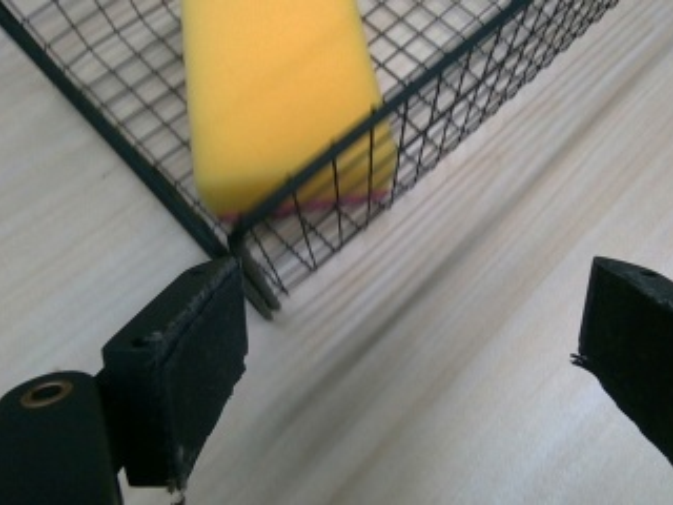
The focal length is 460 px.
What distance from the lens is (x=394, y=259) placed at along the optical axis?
17.9cm

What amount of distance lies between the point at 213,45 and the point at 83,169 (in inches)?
3.06

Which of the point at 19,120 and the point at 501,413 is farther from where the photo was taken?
the point at 19,120

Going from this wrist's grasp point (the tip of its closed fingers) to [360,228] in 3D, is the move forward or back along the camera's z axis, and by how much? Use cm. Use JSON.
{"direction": "forward", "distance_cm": 7.1}

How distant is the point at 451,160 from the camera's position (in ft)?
0.63

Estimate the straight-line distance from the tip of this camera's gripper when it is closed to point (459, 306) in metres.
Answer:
0.07

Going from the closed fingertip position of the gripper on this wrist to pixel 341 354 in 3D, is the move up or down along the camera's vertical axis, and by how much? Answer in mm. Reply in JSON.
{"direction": "down", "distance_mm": 31}

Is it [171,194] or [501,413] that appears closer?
[501,413]

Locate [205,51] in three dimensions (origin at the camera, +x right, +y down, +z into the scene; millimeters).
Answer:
(-48, -74, 170)

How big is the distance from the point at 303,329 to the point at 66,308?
0.09 meters

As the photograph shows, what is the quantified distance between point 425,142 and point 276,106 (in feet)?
0.22

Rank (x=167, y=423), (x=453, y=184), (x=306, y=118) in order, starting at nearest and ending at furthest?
(x=167, y=423) < (x=306, y=118) < (x=453, y=184)

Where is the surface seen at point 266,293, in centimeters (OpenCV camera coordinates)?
(-2.4, 1.5, 16.4)

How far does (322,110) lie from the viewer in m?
0.16

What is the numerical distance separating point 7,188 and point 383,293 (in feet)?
0.52

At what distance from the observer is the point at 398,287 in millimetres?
176

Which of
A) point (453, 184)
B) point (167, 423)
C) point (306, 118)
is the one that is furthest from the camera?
point (453, 184)

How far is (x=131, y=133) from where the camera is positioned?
0.657ft

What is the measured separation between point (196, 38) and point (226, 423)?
141 mm

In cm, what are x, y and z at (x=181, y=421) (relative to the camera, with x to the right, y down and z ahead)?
(-2.3, 2.5, 7.0)

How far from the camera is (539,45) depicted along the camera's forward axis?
0.21 m

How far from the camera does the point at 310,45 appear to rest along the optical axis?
6.63 inches

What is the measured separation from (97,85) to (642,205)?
0.794 feet

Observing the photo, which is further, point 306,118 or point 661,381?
point 306,118

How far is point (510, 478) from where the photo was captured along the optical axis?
6.04 inches

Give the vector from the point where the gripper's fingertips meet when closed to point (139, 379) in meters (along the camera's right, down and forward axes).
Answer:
(-0.047, 0.011, -0.046)

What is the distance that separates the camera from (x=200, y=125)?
0.528 feet
